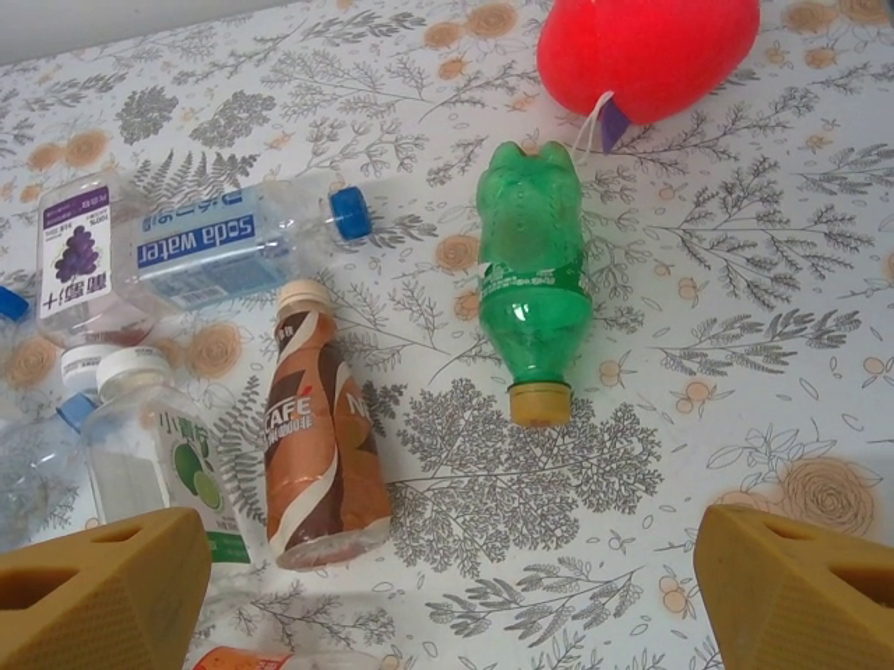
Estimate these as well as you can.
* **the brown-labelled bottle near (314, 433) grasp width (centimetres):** 5.4
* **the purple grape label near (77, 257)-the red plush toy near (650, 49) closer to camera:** red plush toy
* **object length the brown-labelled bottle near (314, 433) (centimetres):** 16.3
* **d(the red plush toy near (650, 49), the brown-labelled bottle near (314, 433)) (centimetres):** 26.8
